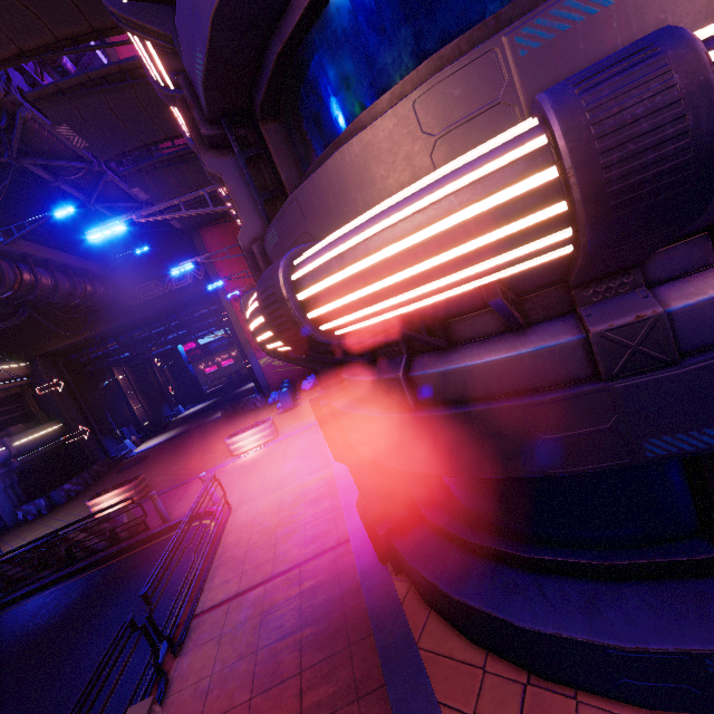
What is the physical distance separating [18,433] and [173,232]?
16.2m

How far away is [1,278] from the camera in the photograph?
50.2ft

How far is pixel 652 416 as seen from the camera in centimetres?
247

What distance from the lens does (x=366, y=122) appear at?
10.4 feet

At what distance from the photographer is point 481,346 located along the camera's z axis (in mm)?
3051

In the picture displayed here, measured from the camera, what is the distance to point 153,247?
25.1m

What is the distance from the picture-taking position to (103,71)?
984 cm

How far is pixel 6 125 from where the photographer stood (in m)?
12.0

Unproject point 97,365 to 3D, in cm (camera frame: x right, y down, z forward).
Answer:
(-2106, 68, 2898)

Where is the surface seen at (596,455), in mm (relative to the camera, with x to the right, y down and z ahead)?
(1782, 735, 2658)

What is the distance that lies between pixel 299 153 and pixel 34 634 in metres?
12.4

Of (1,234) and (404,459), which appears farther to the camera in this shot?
(1,234)

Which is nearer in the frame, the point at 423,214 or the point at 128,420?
the point at 423,214

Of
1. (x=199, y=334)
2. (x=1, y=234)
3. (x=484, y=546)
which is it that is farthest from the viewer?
(x=199, y=334)

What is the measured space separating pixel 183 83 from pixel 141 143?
1139 centimetres

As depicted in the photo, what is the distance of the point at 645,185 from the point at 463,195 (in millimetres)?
779

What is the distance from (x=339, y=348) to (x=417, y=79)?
2.34m

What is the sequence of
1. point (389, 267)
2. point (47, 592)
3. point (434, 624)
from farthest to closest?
point (47, 592), point (434, 624), point (389, 267)

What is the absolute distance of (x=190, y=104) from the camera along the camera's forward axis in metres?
4.61

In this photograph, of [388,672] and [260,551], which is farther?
[260,551]

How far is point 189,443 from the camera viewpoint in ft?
75.3

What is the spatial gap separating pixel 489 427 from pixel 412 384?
85 centimetres

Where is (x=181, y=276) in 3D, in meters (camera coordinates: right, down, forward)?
(-12.49, -5.75, 25.38)
